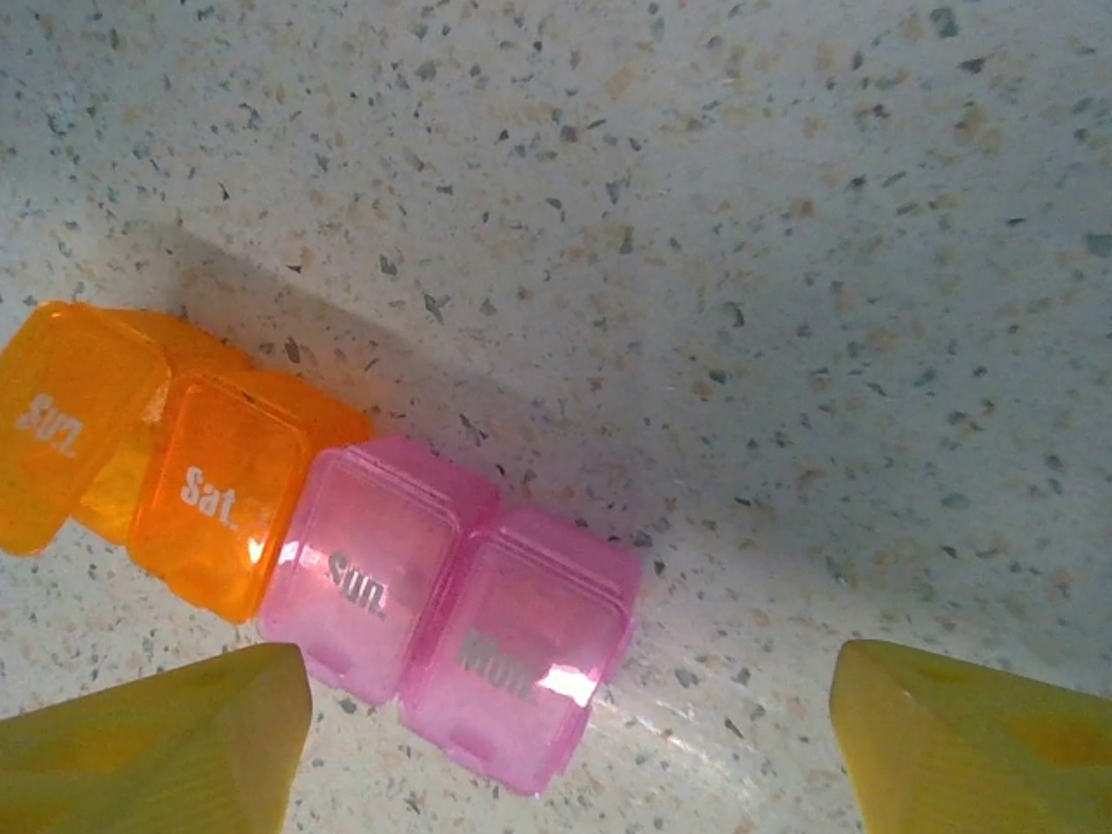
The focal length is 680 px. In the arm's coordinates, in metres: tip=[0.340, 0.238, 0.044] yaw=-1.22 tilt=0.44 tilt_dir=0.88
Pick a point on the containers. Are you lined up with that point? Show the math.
Containers: pixel (513, 652)
Where the gripper would land: (582, 650)
Gap right in the image ≈ -0.010 m
Gap up in the image ≈ -0.002 m
Image right, in the arm's axes = (cos(yaw), sin(yaw)) = (cos(-1.22), sin(-1.22)) = (0.344, -0.939)
Image up, in the arm's axes = (-sin(yaw), cos(yaw)) = (0.939, 0.344)
Move = gap right × image right + gap up × image up = -0.010 × (0.344, -0.939) + (-0.002) × (0.939, 0.344) = (-0.005, 0.009) m
New position = tip + move = (0.340, 0.238) + (-0.005, 0.009) = (0.335, 0.247) m
Distance to move = √((-0.005)² + 0.009²) = 0.010 m
Lined up (within 0.02 m)? 0.010 < 0.02, so yes
